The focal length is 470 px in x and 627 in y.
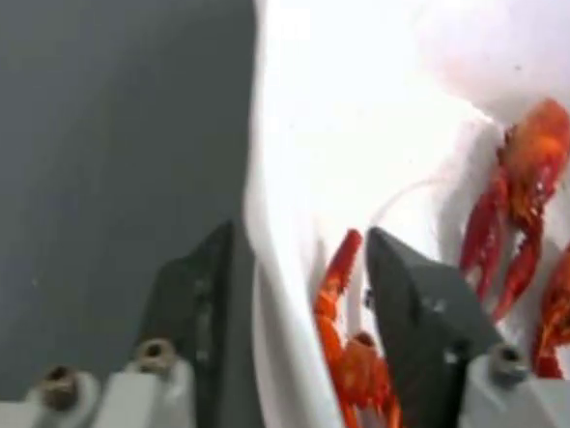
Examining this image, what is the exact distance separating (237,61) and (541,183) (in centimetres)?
14.0

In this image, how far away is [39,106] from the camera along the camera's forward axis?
0.606 feet

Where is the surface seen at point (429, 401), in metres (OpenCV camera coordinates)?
(0.029, 0.029, 0.094)

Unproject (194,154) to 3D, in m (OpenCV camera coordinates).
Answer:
(-0.038, -0.019, 0.198)

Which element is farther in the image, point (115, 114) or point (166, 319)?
point (115, 114)

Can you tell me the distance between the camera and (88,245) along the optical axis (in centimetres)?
17.1

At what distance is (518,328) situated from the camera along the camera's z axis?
0.657 ft

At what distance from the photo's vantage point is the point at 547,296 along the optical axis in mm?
199

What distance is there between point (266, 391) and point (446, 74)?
132mm

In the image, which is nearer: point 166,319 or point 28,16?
point 166,319

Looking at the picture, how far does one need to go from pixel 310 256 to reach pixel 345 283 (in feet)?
0.05

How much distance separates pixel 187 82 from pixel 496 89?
13.9cm

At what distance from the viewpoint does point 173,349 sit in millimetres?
86

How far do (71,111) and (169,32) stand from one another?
2.11 inches

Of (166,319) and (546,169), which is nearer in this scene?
(166,319)

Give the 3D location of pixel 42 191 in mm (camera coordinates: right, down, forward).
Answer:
(-92, -6, 173)

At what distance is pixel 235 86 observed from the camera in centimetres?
21.7

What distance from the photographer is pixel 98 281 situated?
0.17m

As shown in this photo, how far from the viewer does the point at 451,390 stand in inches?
3.50

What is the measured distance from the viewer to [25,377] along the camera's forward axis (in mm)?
148

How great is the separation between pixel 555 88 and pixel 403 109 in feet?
0.24
